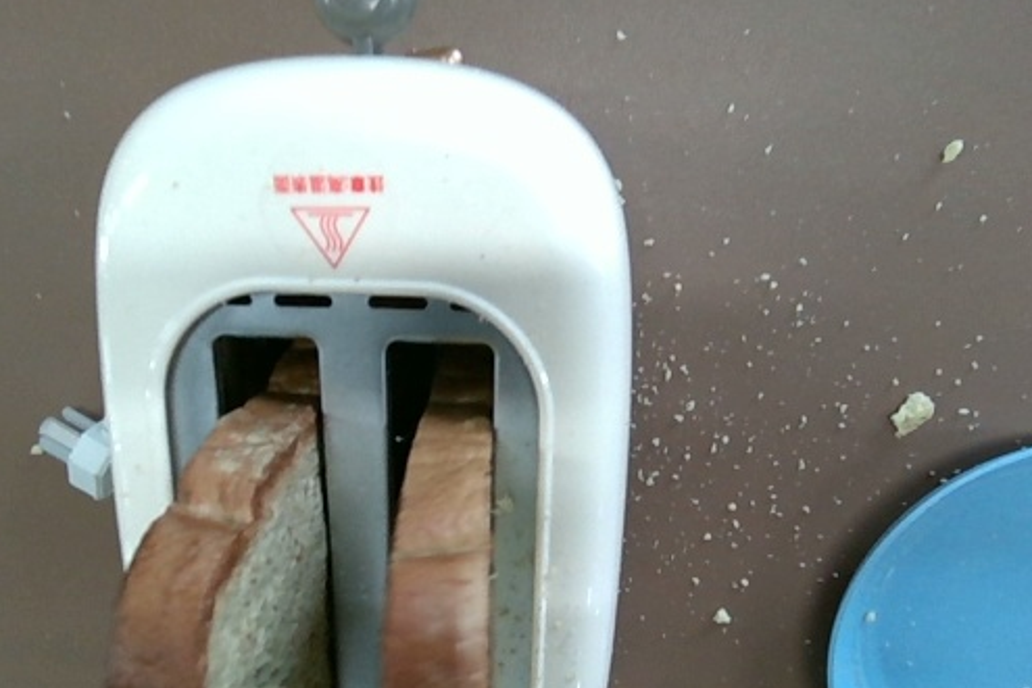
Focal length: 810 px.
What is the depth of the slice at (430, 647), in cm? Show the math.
Physical size ~ 1.7 cm
Endpoints: (383, 647), (489, 648)
Size in the image = sqrt((489 - 383)**2 + (648 - 647)**2) = 106 px
Depth = focal length * physical size / size in the image = 810 * 1.7 / 106 = 13.0 cm
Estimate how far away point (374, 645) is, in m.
0.210
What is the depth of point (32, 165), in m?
0.333
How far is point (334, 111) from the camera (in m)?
0.169
